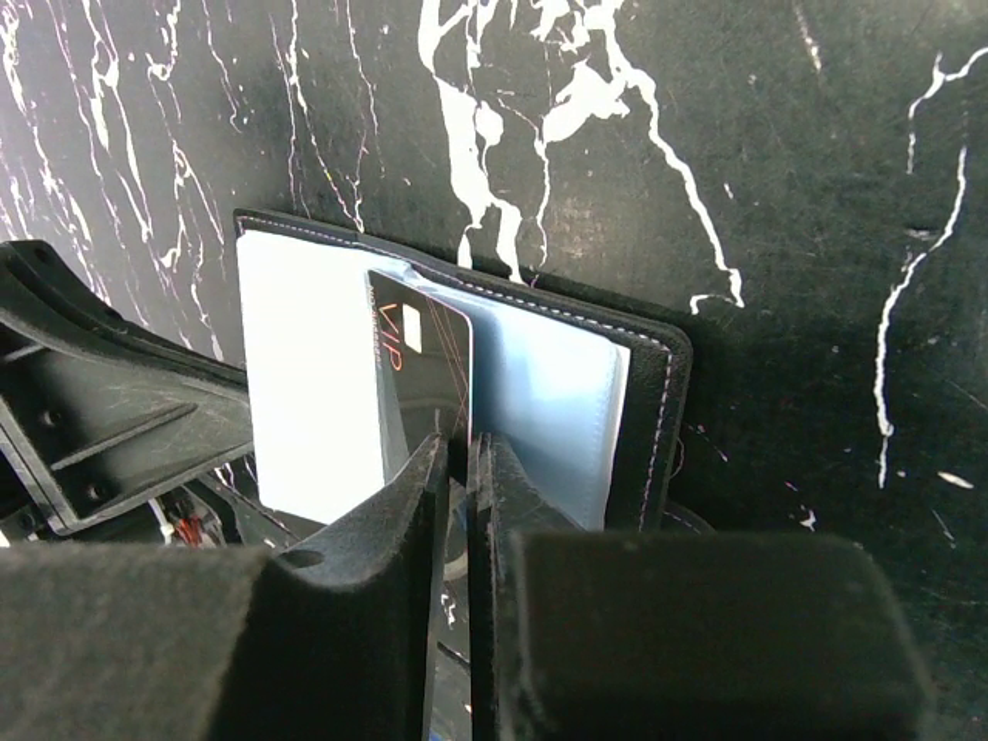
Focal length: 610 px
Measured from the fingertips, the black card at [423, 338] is 0.028 meters away.
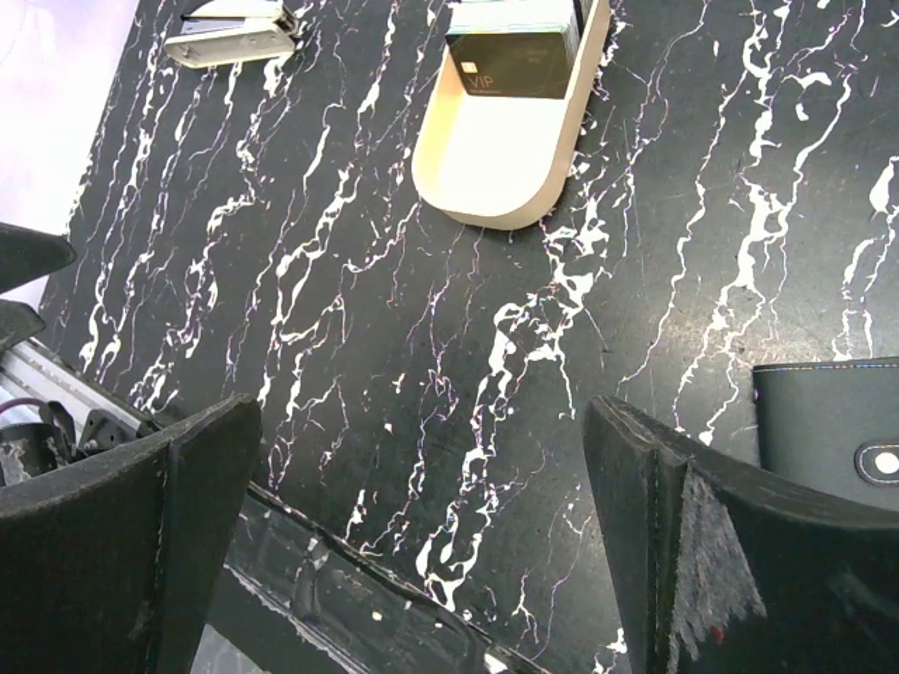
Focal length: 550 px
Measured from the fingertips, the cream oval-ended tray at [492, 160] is 0.298 meters away.
